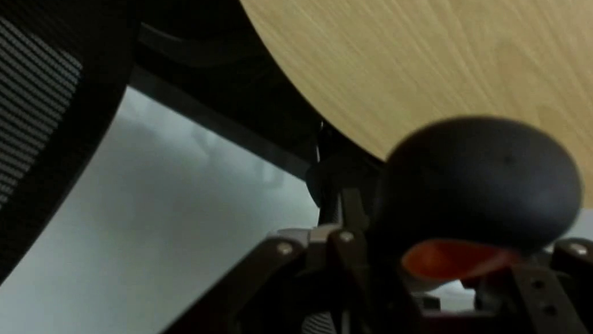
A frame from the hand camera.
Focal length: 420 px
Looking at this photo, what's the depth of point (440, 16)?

32.5 cm

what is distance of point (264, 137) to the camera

160.0 cm

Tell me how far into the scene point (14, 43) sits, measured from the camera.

31.7 cm

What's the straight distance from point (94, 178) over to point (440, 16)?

108.4 cm

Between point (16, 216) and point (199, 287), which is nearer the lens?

point (16, 216)

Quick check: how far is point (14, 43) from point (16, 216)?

13.3 cm

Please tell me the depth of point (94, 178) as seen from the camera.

117.5 cm

